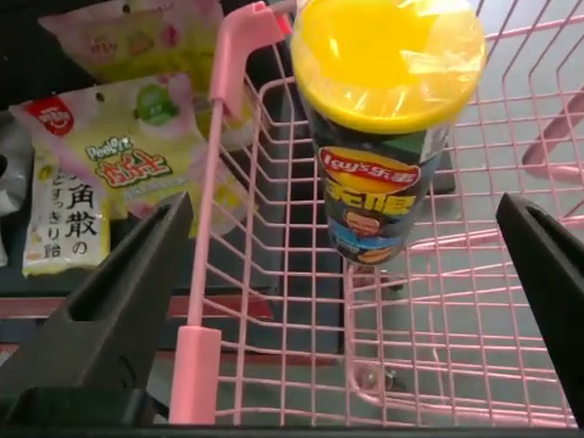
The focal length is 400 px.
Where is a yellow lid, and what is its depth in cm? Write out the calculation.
Position in the image: (391, 54)
Endpoints: (293, 66), (482, 66)
Apparent size = 482 − 293 = 189 px
Actual size ≈ 6.5 cm
Distance = focal length × actual size / apparent size = 400 × 6.5 / 189 = 13.8 cm
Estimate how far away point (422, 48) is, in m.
0.14
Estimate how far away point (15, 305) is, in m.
0.53
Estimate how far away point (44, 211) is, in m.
0.52
